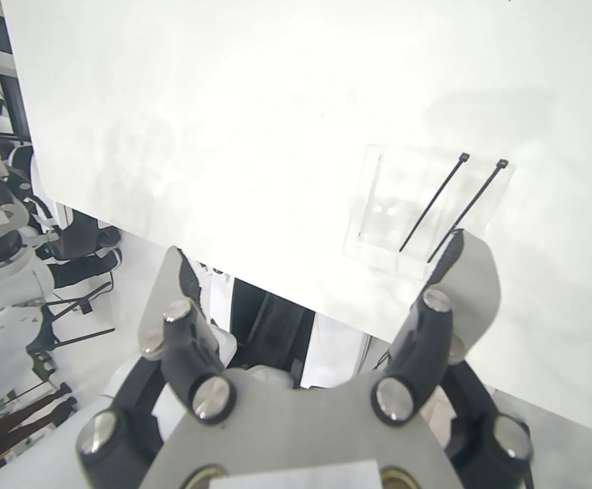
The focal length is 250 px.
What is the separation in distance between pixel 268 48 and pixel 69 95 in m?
0.414

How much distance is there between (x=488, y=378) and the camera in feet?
0.681

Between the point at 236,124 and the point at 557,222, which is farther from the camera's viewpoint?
the point at 236,124

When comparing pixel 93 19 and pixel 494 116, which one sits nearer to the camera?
pixel 494 116

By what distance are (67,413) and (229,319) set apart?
15.212ft

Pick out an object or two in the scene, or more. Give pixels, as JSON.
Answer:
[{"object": "clear holder", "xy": [370, 201]}]

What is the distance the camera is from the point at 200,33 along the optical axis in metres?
0.264

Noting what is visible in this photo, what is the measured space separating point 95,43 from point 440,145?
0.493 m

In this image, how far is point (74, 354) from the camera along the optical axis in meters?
3.299

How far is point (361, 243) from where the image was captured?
0.770ft

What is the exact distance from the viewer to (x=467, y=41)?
0.156 metres

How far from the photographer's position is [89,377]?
336.4cm

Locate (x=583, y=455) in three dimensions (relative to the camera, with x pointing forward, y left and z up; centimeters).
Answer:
(77.8, -102.4, -75.1)

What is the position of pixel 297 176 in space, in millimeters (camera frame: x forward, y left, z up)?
(251, -5, 73)

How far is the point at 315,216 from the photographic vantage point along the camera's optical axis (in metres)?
0.253

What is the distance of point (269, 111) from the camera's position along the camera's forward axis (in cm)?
24.8

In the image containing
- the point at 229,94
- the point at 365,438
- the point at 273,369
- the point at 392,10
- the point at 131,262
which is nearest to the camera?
the point at 365,438

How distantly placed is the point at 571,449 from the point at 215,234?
139.9 centimetres
